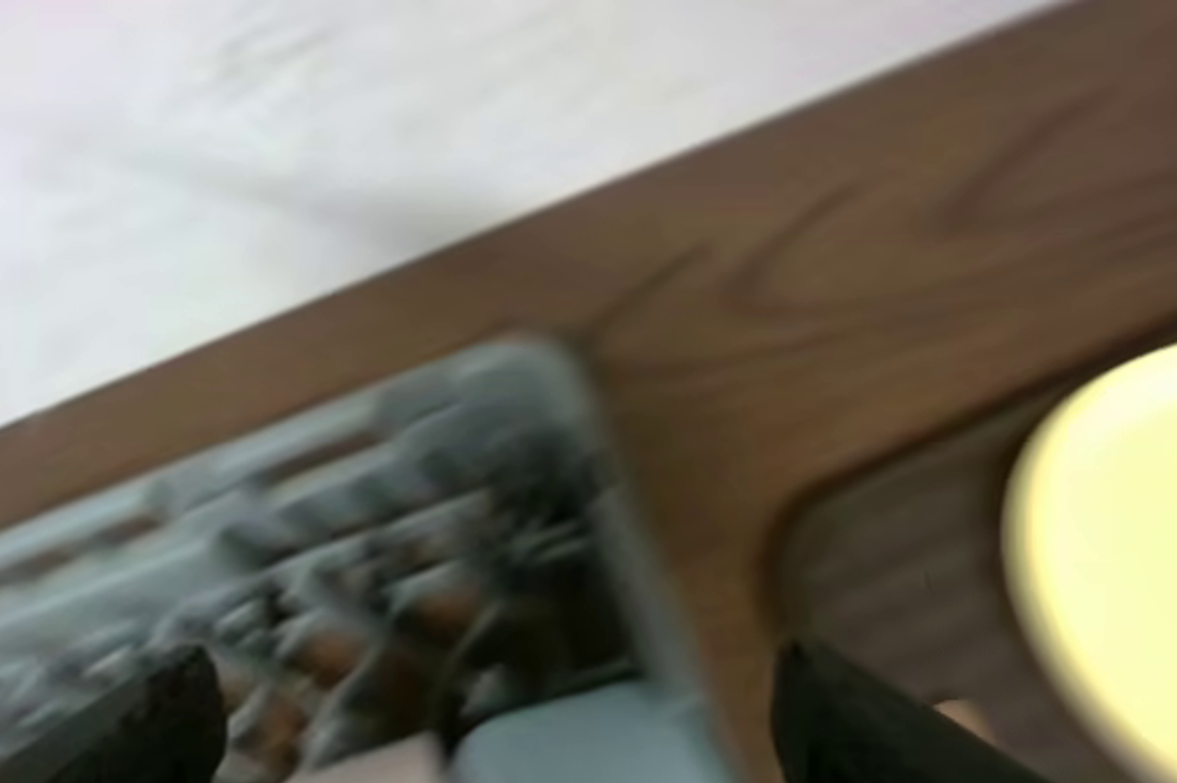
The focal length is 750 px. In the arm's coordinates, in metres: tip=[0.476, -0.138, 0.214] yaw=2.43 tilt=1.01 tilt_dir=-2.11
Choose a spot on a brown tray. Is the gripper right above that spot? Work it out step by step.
Brown tray: pixel (890, 583)
Going straight down, the gripper lands at: (584, 762)
Gap right in the image ~ 0.107 m
Gap up in the image ~ 0.071 m
Image right, in the arm's axes = (cos(yaw), sin(yaw)) = (cos(2.43), sin(2.43)) = (-0.757, 0.653)
Image up, in the arm's axes = (-sin(yaw), cos(yaw)) = (-0.653, -0.757)
Move = gap right * image right + gap up * image up = 0.107 * (-0.757, 0.653) + 0.071 * (-0.653, -0.757) = (-0.127, 0.016) m
Goal = tip + move = (0.476, -0.138) + (-0.127, 0.016) = (0.349, -0.122) m
Distance to move = sqrt((-0.127)**2 + 0.016**2) = 0.128 m
Lined up (within 0.02 m)? 0.128 >= 0.02, so no
